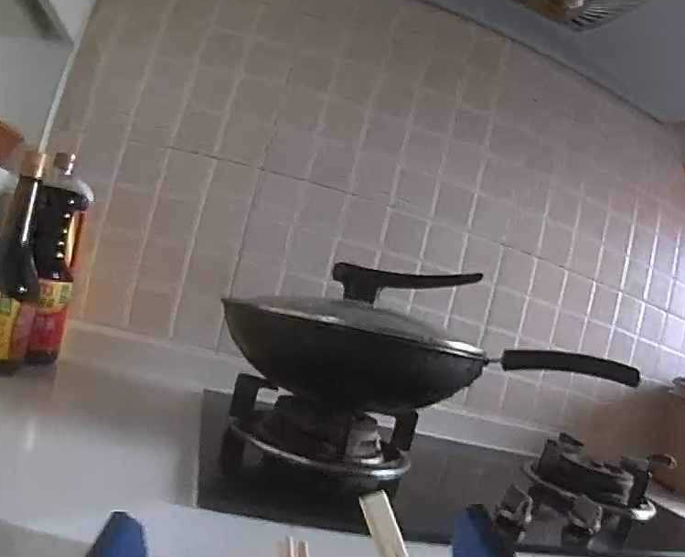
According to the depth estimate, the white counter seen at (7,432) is 0.402 m from the camera.
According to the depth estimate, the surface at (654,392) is 1.079 m from the camera.
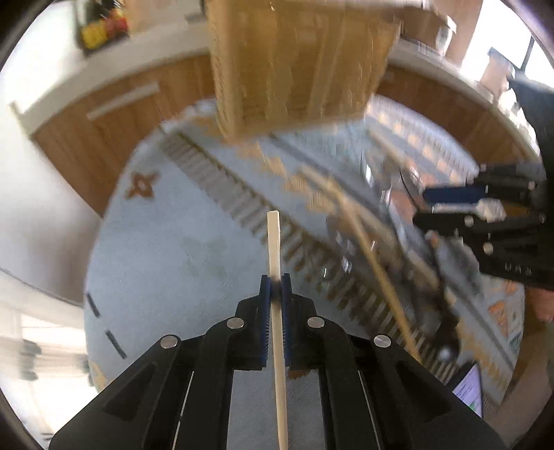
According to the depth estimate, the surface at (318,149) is 0.204 m from the camera.
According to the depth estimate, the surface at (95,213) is 0.410 m from the camera.
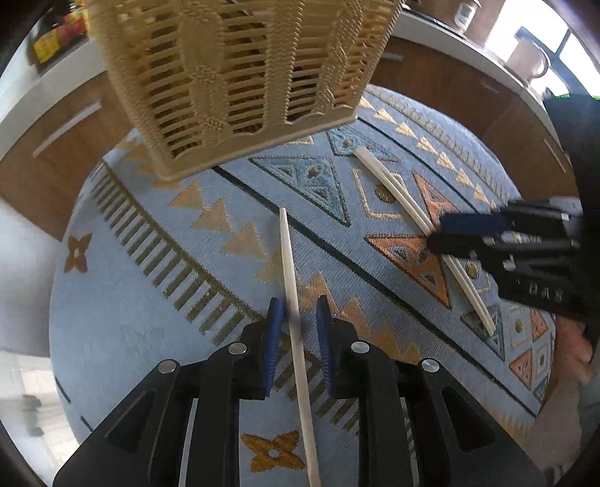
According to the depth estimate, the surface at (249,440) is 0.099 m from the camera.
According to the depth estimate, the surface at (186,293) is 0.125 m from the camera.
